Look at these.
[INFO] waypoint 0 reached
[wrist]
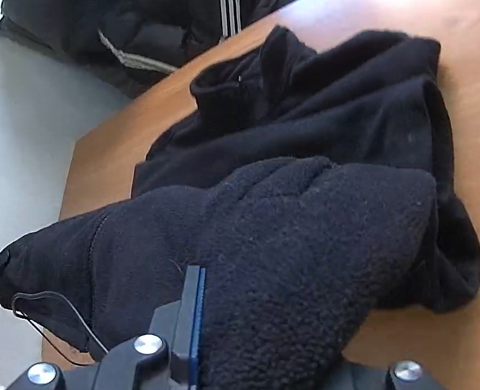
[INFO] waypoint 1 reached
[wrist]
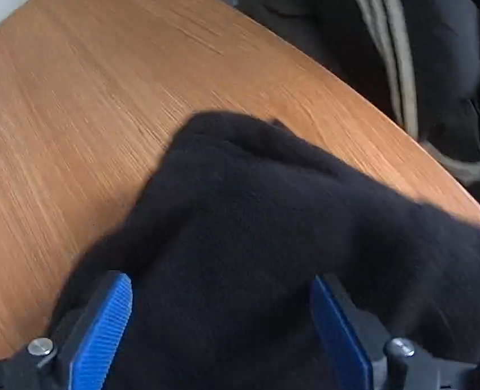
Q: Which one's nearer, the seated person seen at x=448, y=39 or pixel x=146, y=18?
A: The seated person seen at x=448, y=39.
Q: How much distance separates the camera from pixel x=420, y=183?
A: 222 millimetres.
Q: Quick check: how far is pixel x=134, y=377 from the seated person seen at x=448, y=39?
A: 312 millimetres.
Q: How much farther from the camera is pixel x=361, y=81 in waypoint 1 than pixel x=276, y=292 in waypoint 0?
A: 202 millimetres.
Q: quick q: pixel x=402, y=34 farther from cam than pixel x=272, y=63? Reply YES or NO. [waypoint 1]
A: NO.
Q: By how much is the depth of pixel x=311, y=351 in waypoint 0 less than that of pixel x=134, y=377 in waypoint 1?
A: 81 millimetres.
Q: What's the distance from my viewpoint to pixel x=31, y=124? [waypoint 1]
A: 268 millimetres.
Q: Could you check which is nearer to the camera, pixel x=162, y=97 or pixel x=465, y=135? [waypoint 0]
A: Pixel x=465, y=135.
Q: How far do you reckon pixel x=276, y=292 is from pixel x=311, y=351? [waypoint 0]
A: 19 millimetres.
